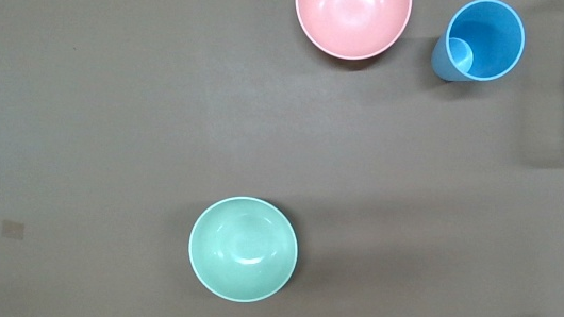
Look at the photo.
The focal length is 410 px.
Carrying the green bowl at [242, 240] to the blue cup at [480, 48] means a horizontal move to the right in the frame.
Along the image's vertical axis, the blue cup at [480, 48] is displaced from the green bowl at [242, 240] in this direction: up.
